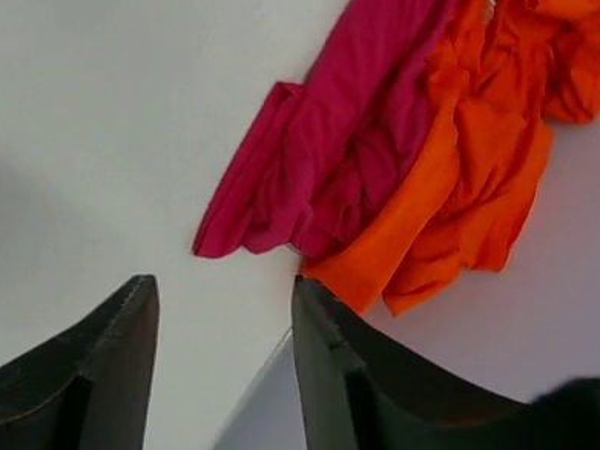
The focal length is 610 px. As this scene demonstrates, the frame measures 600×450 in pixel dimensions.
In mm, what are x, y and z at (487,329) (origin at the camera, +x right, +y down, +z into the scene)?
(165, 93, 569)

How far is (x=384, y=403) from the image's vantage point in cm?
7.3

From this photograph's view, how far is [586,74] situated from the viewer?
587mm

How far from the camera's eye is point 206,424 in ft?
1.782

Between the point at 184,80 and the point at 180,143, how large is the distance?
4.4cm

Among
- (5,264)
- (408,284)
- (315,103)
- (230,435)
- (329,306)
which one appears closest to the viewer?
(329,306)

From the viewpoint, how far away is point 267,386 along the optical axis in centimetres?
61.0

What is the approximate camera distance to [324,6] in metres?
0.463

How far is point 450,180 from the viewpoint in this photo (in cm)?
53.0

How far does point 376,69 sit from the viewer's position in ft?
1.579

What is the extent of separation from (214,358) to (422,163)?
23.6 cm

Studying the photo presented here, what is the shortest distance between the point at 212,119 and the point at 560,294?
0.343 m

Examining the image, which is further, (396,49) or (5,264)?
(396,49)

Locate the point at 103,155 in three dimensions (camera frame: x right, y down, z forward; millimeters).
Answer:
(-126, -44, 374)

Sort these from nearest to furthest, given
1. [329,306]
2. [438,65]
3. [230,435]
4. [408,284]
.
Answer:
[329,306] → [438,65] → [408,284] → [230,435]

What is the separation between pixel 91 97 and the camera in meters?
0.354

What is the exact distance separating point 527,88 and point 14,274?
482 mm

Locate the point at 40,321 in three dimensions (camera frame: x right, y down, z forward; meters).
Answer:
(-0.171, 0.064, 0.384)

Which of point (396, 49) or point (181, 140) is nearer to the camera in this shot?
point (181, 140)

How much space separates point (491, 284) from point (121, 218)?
0.353 m

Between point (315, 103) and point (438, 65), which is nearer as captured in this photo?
point (315, 103)

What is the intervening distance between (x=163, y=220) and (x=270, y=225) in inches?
3.14

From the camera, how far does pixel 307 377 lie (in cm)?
11.7
